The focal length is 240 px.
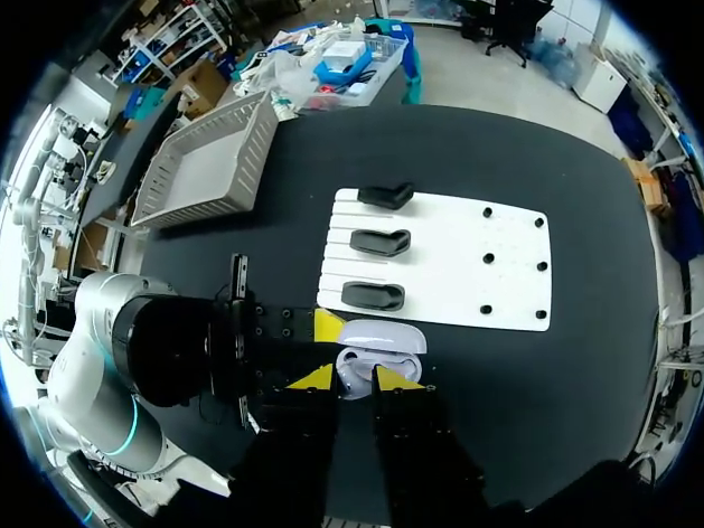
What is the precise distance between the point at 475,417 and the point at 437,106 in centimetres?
48.3

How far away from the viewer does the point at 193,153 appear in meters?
0.455

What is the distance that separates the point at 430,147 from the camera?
1.024ft

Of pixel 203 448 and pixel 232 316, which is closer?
pixel 232 316

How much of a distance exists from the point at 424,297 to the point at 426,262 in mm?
41

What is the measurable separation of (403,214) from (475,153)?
0.161 metres

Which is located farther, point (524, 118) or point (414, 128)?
point (524, 118)

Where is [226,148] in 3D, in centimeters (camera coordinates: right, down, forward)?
(-27.3, -25.7, 41.9)

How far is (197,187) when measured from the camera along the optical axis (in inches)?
16.27

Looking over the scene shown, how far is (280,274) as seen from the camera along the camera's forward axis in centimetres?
31.5

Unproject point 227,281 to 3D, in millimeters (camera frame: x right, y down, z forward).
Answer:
(-195, 25, 334)

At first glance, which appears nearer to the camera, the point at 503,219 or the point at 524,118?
the point at 503,219

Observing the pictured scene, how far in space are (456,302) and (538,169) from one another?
0.874 feet

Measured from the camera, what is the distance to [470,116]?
312 mm

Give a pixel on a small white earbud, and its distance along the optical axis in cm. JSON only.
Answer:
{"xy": [354, 370], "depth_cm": 10.8}

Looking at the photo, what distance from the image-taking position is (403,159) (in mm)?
316

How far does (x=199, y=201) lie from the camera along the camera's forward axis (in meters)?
0.289

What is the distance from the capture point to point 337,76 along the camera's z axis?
51.2 centimetres
